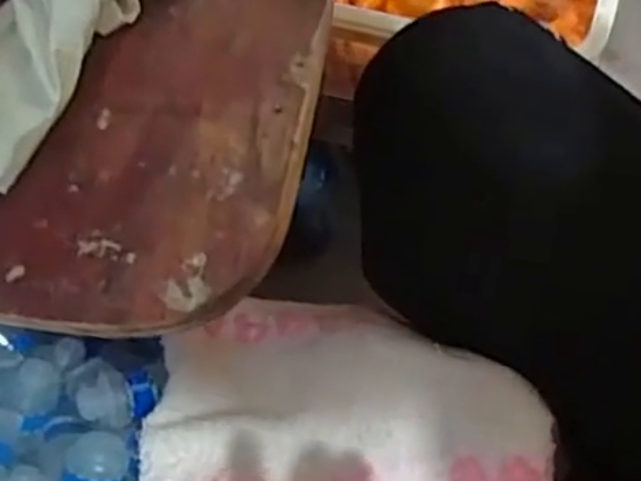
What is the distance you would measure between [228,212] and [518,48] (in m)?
0.20

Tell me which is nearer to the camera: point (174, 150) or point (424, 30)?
point (174, 150)

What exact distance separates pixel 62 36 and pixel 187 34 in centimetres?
5.0

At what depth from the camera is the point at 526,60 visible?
43.5 cm

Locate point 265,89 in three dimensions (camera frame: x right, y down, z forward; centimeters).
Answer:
(-2.1, -6.2, 35.3)

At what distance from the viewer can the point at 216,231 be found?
0.33 meters

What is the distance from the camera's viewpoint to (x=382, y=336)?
0.46 meters

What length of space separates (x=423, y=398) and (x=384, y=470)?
48mm

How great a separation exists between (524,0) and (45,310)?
636 millimetres

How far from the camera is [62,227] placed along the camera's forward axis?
0.35m

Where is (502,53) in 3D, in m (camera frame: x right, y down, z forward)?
(0.098, -0.099, 0.435)

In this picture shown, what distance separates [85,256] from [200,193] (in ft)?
0.17

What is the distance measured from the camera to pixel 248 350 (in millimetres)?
465

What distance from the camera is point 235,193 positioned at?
33.7 centimetres

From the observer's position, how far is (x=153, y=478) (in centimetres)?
41.7

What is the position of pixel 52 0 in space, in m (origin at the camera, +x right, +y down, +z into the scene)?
(-0.105, -0.094, 0.354)

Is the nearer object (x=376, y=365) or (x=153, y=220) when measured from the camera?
(x=153, y=220)

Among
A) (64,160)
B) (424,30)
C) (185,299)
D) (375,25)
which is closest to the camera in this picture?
(185,299)

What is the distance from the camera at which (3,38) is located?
1.213ft

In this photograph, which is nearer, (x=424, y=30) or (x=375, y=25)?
(x=424, y=30)

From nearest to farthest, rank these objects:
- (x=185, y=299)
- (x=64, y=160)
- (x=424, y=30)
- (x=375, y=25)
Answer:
(x=185, y=299)
(x=64, y=160)
(x=424, y=30)
(x=375, y=25)

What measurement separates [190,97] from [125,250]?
71 millimetres

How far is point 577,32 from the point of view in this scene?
0.81 meters
